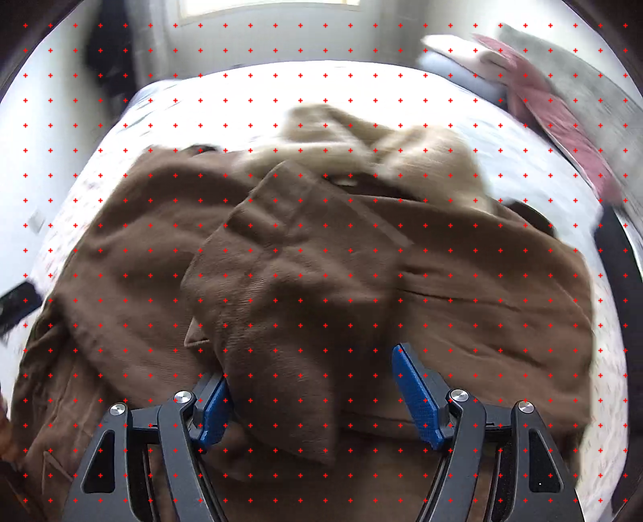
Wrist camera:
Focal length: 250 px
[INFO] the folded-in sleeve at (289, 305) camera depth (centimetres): 10.3
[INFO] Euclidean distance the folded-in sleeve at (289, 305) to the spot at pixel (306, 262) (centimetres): 2.2
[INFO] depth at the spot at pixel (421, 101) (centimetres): 48.9
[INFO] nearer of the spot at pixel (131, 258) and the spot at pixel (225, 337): spot at pixel (225, 337)
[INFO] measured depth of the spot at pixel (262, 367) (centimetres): 9.4
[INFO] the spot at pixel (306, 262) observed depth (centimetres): 11.2
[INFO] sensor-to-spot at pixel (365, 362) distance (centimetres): 13.9
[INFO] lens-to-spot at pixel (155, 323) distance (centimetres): 13.0
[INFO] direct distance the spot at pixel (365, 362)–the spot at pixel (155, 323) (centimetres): 13.3
